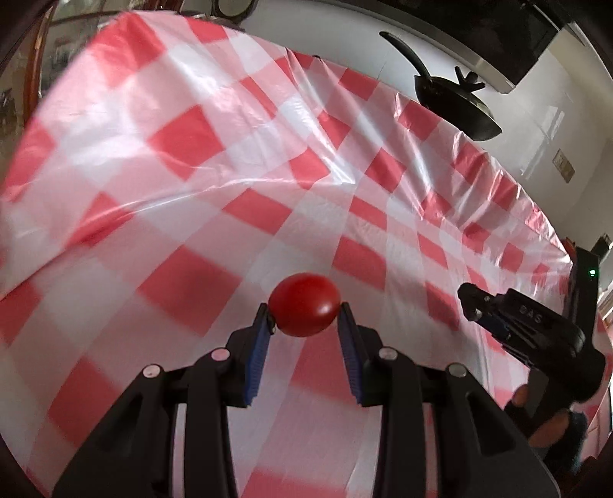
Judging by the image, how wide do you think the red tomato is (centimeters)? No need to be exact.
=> around 4 centimeters
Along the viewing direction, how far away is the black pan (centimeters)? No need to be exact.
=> around 41 centimeters
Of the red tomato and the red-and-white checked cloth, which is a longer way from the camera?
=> the red-and-white checked cloth
